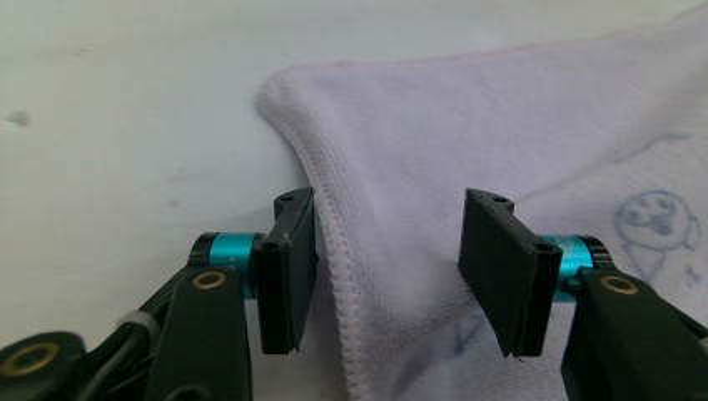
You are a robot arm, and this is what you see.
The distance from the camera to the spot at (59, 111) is 12.0 cm.
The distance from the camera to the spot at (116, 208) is 10.8 cm.
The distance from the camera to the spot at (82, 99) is 12.3 cm.
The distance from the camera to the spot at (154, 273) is 10.2 cm.
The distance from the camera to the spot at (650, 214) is 12.8 cm.
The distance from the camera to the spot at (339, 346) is 8.6 cm.
